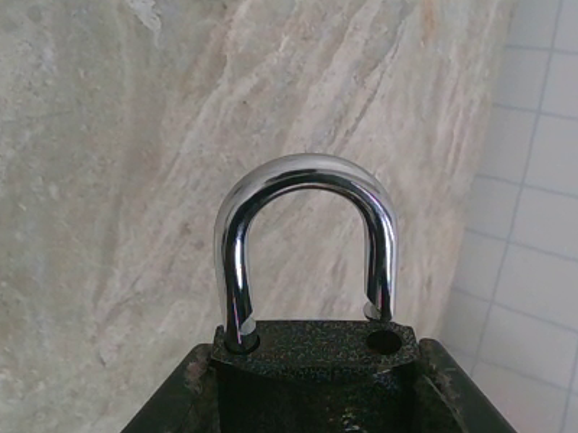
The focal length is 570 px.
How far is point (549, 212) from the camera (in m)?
0.594
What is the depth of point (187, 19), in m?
0.233
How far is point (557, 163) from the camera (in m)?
0.592
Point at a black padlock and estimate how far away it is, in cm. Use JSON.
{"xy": [314, 391], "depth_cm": 8.8}
